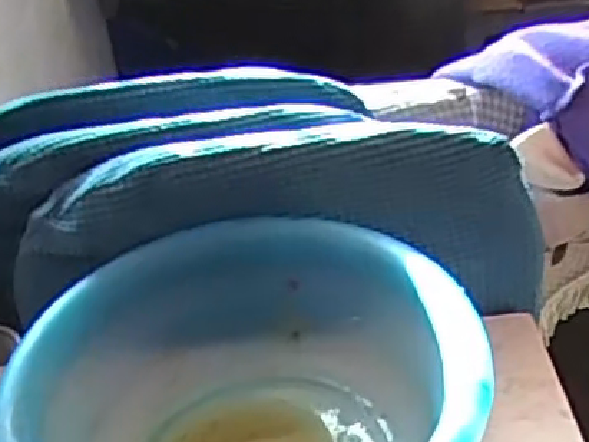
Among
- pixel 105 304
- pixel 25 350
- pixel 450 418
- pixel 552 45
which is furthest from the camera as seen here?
pixel 552 45

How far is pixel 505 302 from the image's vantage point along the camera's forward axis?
2.548 ft

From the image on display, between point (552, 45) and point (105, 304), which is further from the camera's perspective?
point (552, 45)

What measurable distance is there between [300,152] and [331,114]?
0.058m

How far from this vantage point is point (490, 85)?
86.4 cm

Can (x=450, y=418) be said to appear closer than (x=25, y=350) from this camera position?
Yes

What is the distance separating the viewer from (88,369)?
25.33 inches

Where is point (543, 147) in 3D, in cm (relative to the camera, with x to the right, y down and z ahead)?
(22.4, -6.6, 81.1)

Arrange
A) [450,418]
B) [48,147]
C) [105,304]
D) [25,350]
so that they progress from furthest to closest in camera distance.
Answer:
1. [48,147]
2. [105,304]
3. [25,350]
4. [450,418]

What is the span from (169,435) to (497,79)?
1.463ft

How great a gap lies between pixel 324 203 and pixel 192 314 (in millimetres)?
134

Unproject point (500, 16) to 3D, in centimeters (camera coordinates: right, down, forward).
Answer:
(54.1, -53.2, 240.0)

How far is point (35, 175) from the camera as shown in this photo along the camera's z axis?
0.714 m

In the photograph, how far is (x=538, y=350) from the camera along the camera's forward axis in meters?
0.723

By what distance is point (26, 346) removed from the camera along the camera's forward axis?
1.957ft

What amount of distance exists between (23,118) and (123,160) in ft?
0.487

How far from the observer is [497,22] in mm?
2380

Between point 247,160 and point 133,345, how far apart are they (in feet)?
0.537

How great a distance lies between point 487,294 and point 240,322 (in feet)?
0.729

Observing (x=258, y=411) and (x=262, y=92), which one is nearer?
(x=258, y=411)

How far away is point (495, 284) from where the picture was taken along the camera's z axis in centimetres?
76.5

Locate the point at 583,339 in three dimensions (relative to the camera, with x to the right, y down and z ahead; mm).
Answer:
(340, 139, 1045)

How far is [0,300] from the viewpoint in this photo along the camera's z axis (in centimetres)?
79.8
